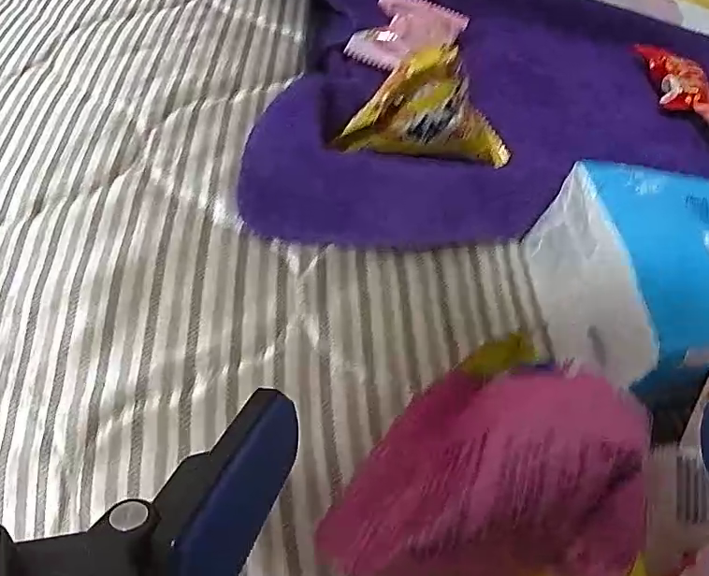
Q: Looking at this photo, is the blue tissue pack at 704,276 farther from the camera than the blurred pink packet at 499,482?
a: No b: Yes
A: b
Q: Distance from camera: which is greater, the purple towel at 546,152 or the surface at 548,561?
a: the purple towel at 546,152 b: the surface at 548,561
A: a
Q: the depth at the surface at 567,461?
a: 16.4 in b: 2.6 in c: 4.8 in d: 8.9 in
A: c
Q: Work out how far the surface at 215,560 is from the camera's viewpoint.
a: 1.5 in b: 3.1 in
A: b
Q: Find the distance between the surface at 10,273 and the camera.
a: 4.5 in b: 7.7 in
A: b
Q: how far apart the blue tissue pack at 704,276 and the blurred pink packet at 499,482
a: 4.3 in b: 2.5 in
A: a
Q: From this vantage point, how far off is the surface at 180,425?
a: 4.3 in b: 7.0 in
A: b
